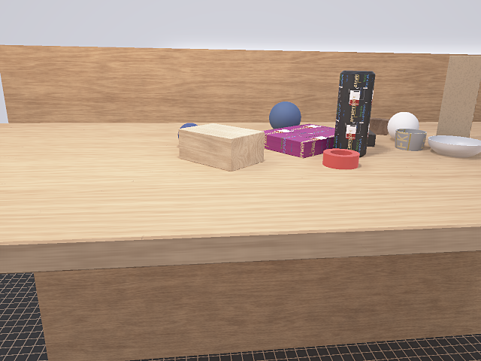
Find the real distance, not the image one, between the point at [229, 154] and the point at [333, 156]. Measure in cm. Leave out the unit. 15.0
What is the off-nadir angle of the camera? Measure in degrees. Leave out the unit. 72
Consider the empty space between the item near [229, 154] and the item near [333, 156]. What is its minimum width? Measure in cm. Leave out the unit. 8.9
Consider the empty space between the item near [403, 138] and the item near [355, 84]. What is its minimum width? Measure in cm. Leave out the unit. 8.4
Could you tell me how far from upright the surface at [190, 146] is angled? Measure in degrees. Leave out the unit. 0
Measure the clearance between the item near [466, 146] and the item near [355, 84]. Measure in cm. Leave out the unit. 11.4
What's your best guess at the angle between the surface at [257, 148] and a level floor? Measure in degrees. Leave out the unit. 90
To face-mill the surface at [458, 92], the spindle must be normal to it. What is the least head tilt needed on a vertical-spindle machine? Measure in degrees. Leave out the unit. 90
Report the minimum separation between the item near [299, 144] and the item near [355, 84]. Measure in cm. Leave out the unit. 0.5
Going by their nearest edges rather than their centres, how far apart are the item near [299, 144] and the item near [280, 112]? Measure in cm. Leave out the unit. 1.6
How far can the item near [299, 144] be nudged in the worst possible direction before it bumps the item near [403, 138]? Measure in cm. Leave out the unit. 6.5
